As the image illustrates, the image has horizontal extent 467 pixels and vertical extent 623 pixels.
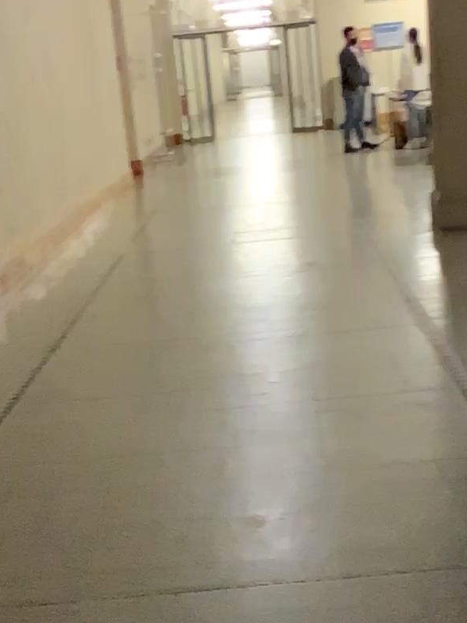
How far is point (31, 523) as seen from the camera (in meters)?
4.20

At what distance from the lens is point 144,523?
13.5 feet

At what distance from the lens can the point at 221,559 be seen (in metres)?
3.74

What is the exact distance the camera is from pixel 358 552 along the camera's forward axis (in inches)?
145
